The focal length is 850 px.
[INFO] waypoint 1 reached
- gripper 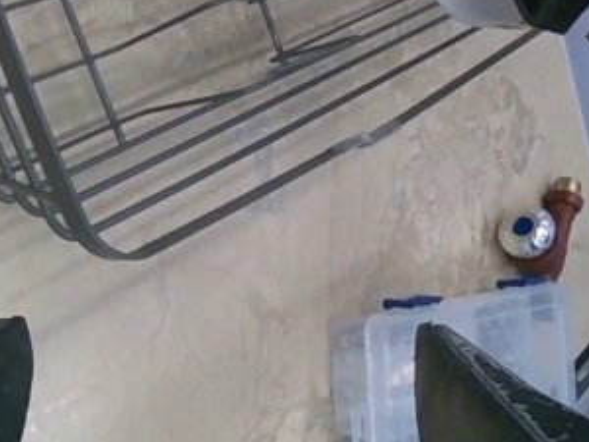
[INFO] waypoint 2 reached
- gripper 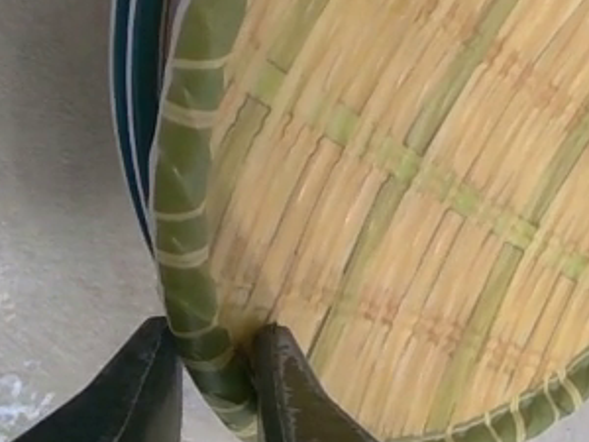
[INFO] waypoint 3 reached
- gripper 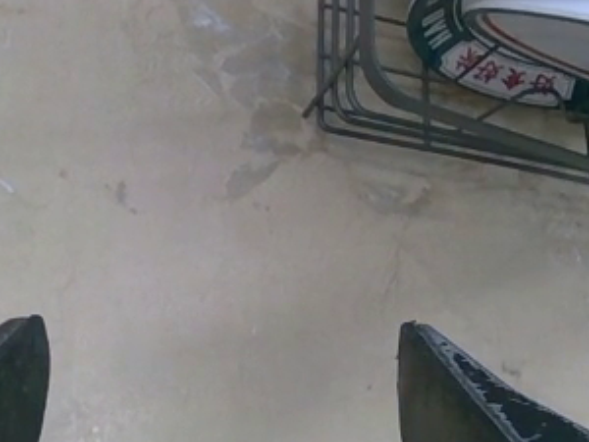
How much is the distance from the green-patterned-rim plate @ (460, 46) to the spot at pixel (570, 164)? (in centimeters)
10.8 centimetres.
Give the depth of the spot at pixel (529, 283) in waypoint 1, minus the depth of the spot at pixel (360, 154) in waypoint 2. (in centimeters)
42.7 centimetres.
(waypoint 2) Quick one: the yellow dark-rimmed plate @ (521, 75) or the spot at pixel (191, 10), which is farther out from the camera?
The yellow dark-rimmed plate @ (521, 75).
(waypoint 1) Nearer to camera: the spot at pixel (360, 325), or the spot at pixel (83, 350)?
The spot at pixel (83, 350).
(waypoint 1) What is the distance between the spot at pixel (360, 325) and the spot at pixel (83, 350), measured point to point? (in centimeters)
16.5 centimetres.
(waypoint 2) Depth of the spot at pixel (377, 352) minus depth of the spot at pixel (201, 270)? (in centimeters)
4.5 centimetres.
